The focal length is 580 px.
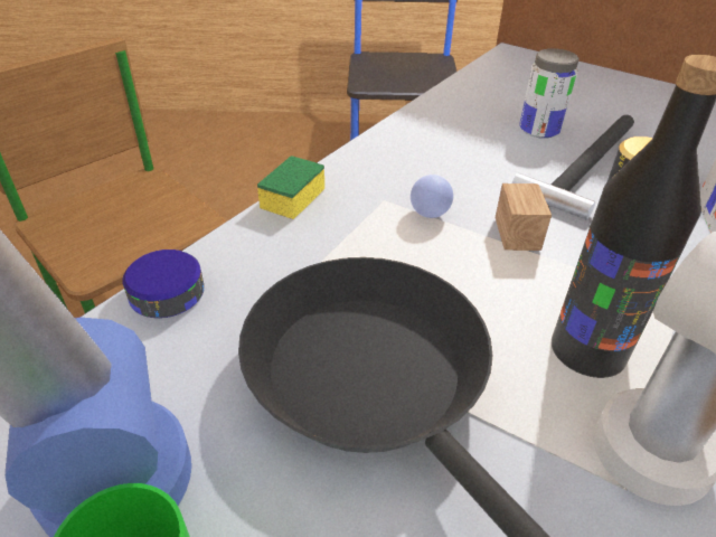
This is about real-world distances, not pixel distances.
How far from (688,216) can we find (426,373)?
10.43 inches

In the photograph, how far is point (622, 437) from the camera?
0.492 m

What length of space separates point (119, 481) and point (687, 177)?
477mm

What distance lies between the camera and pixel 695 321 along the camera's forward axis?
0.392 metres

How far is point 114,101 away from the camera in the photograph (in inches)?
62.51

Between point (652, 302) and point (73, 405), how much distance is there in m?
0.473

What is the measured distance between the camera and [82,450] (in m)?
0.376

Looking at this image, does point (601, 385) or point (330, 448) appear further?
point (601, 385)

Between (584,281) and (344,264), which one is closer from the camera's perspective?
(584,281)

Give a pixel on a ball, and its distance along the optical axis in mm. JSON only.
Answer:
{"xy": [432, 196], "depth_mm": 743}

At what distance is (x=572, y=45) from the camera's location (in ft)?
3.939

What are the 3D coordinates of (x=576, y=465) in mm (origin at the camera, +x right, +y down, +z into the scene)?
(190, 171, 512)

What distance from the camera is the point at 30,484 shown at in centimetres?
38.0

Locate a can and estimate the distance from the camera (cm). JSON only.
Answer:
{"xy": [163, 283], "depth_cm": 62.7}

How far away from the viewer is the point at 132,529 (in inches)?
16.83

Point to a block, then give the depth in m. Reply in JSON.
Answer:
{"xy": [523, 217], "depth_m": 0.700}

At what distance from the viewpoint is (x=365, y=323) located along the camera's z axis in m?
0.627

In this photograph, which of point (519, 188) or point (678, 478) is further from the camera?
point (519, 188)

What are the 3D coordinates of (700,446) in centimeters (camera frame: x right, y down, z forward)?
(26.9, 14.0, 46.5)

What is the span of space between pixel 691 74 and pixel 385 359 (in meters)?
0.354

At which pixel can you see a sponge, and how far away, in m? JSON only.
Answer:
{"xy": [291, 187], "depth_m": 0.764}
